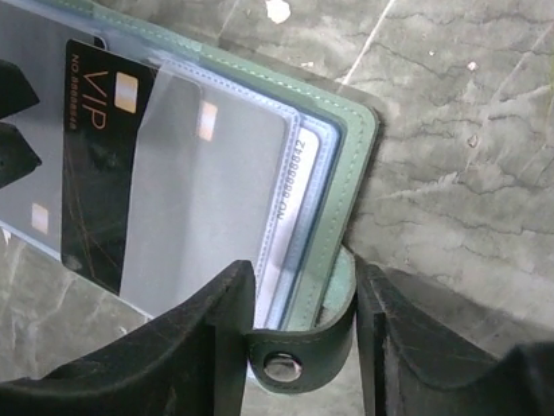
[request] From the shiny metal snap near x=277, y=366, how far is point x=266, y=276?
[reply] 36 mm.
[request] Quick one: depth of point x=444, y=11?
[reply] 124 mm.
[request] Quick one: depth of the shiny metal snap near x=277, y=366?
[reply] 133 mm.
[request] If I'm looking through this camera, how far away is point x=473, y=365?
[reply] 73 mm.
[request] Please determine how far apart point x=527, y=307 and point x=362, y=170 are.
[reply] 57 mm.
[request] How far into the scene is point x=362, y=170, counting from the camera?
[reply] 144 mm.
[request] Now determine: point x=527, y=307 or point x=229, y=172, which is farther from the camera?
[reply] Point x=229, y=172.
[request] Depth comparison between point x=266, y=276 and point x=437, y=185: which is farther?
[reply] Point x=266, y=276.
